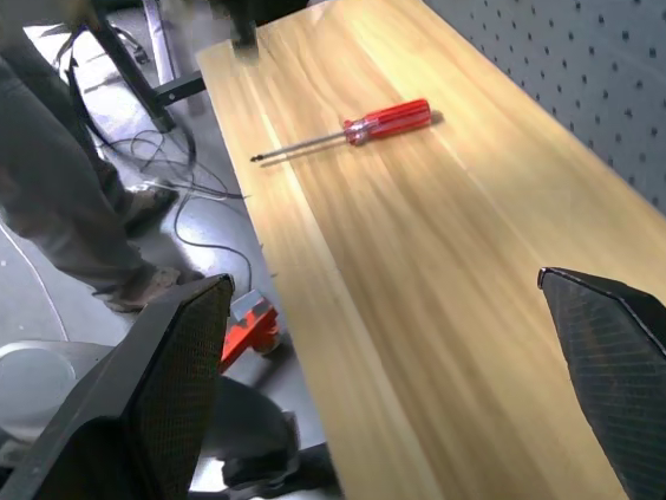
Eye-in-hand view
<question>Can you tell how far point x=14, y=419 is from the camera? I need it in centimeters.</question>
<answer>about 32.9 cm</answer>
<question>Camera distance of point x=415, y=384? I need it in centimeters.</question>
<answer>about 30.5 cm</answer>
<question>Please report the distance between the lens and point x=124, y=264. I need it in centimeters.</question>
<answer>about 104.4 cm</answer>
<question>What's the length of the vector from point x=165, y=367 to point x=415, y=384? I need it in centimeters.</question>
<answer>about 25.7 cm</answer>
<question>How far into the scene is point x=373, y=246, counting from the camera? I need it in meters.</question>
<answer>about 0.368 m</answer>
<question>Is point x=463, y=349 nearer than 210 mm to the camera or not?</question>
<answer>no</answer>
